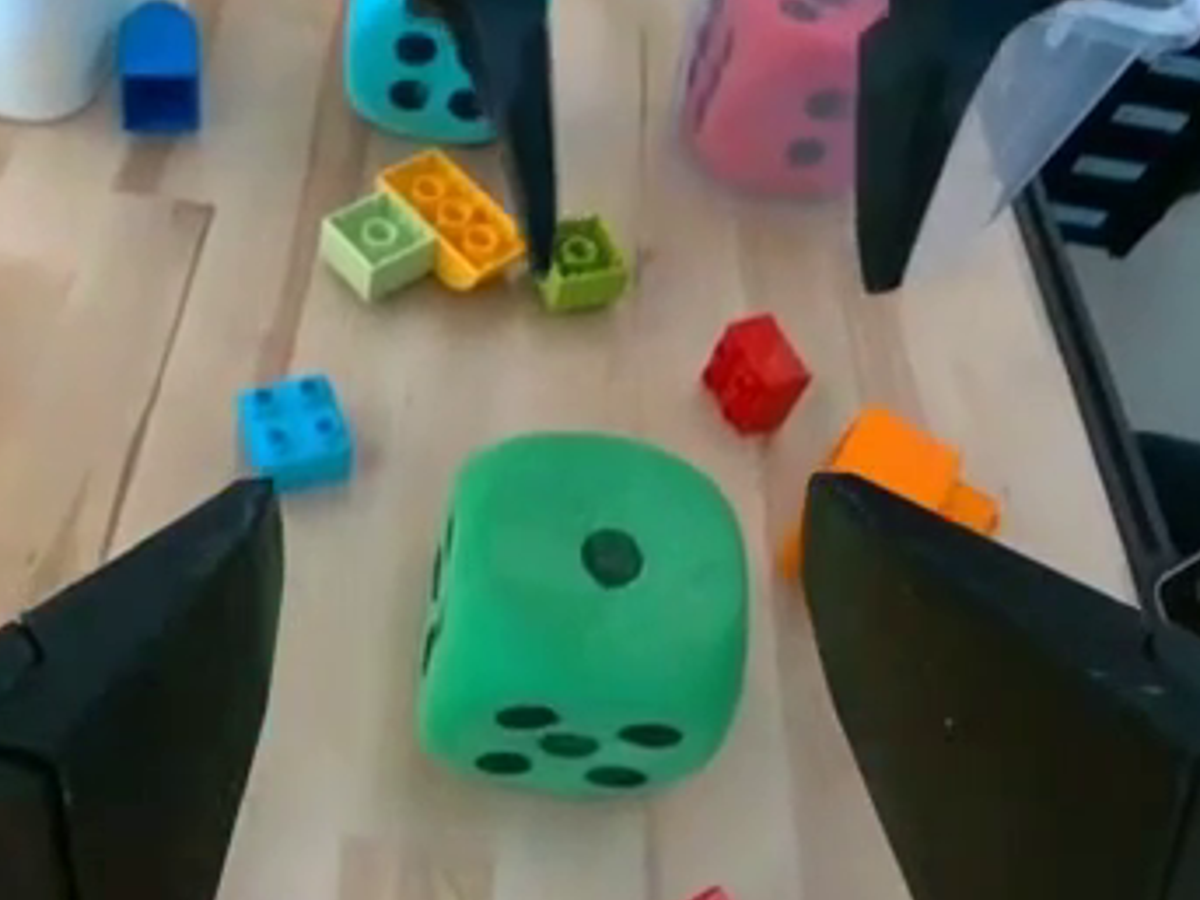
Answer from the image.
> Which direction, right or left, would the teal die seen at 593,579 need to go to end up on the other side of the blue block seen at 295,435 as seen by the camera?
left
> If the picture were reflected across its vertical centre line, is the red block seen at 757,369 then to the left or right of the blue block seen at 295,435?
left
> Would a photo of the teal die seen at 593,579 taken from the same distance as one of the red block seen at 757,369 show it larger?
yes
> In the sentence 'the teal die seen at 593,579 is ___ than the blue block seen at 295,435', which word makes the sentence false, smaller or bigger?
smaller
